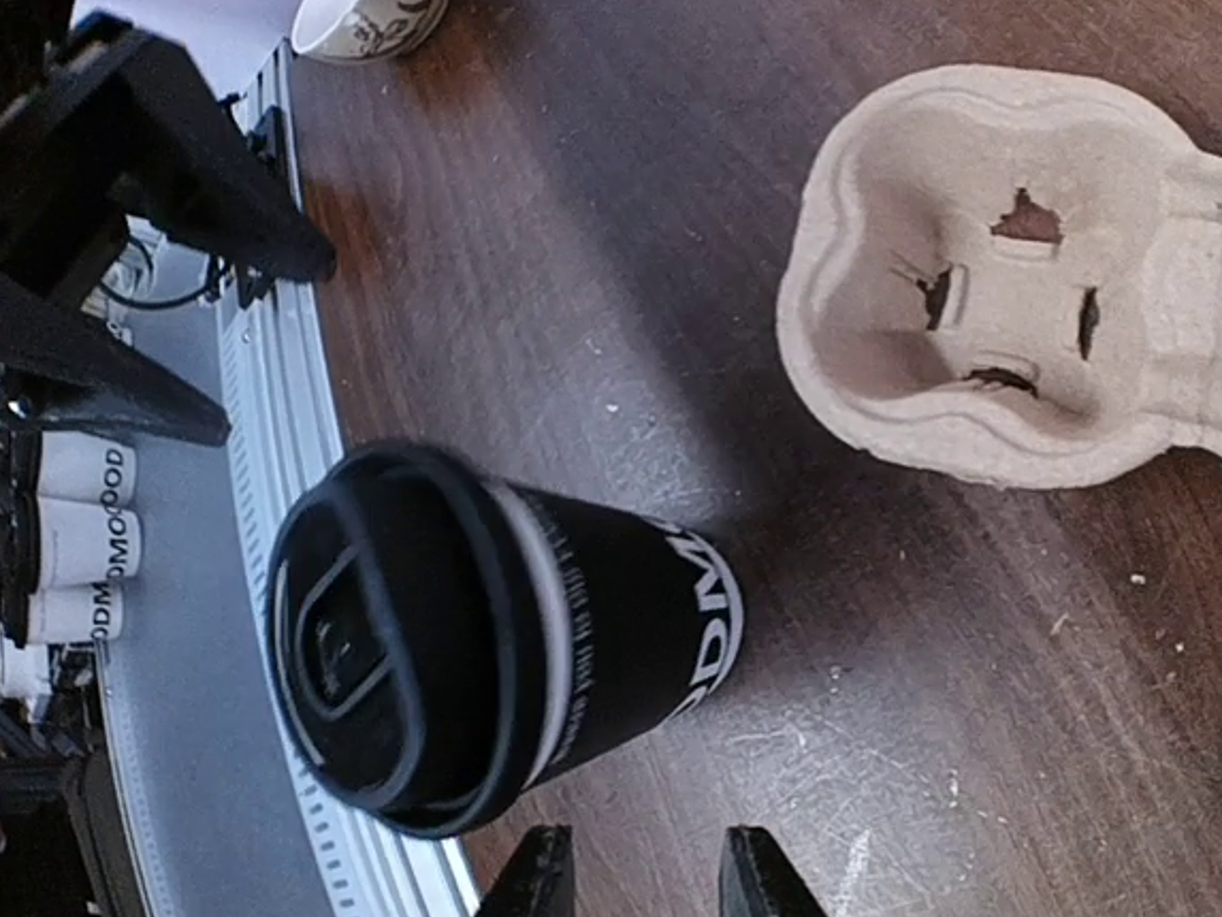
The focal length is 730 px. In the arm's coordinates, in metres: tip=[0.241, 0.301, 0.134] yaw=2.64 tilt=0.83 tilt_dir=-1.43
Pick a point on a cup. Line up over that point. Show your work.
Cup: at (476, 634)
Where the gripper would land: (881, 739)
Gap right in the picture ~ -0.040 m
Gap up in the picture ~ 0.034 m
Picture right, in the arm's axes = (cos(yaw), sin(yaw)) = (cos(2.64), sin(2.64)) = (-0.877, 0.481)
Picture up, in the arm's axes = (-sin(yaw), cos(yaw)) = (-0.481, -0.877)
Move = gap right * picture right + gap up * picture up = -0.040 * (-0.877, 0.481) + 0.034 * (-0.481, -0.877) = (0.019, -0.049) m
Target = tip + move = (0.241, 0.301) + (0.019, -0.049) = (0.260, 0.252) m
Distance to move = sqrt(0.019**2 + (-0.049)**2) = 0.053 m
Lined up already (within 0.02 m)? 0.053 >= 0.02, so no
